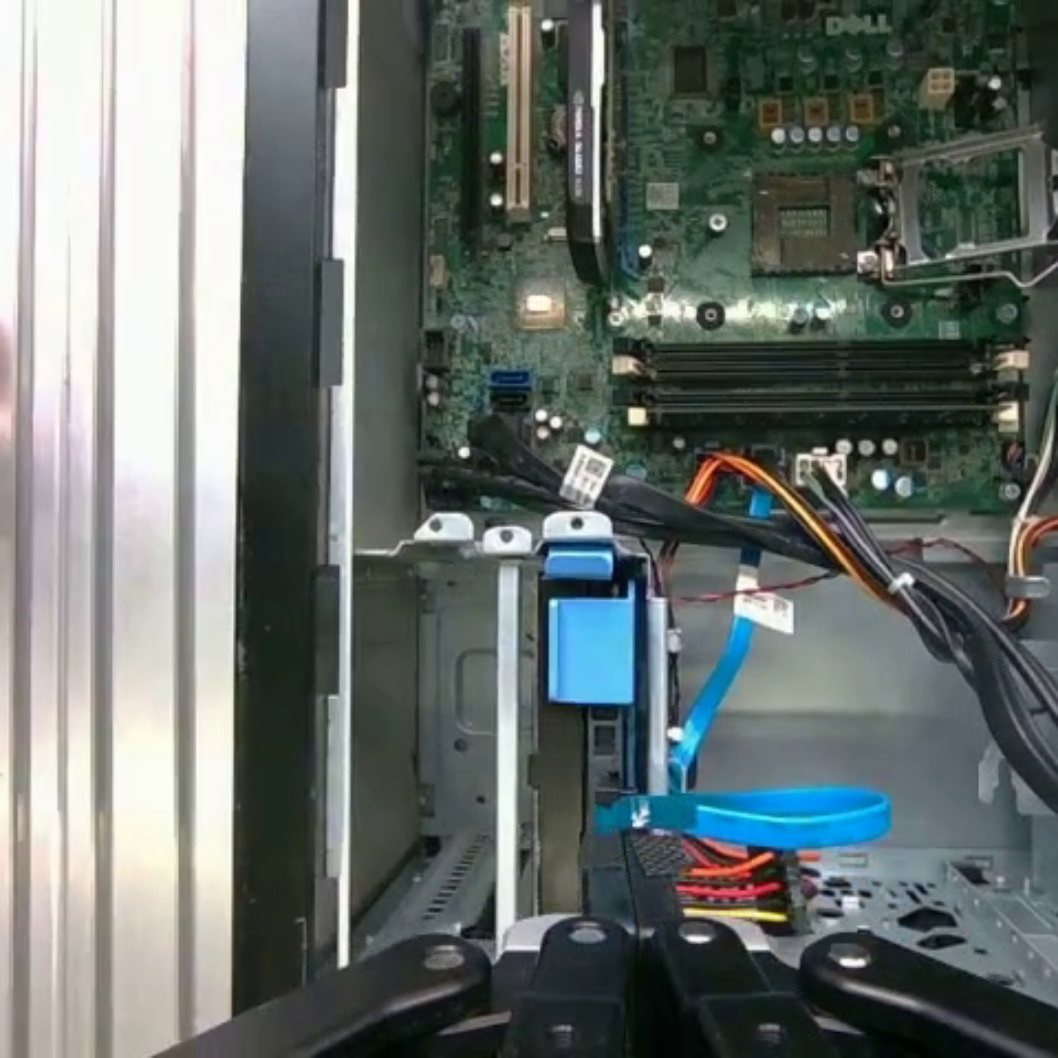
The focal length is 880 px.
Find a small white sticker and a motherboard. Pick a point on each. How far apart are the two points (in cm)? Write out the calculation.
Small white sticker: at (587, 474), depth: about 29.0 cm
Motherboard: at (715, 214), depth: about 35.8 cm
Offset across the image: about 12.4 cm
Depth offset = 35.8 - 29.0 = 6.8 cm
Total distance = sqrt(offset across the image^2 + depth offset^2) = sqrt(12.4^2 + 6.8^2) = 14.1 cm
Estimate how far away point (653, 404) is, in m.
0.348
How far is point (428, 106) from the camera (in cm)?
37.4
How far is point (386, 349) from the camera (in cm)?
31.1
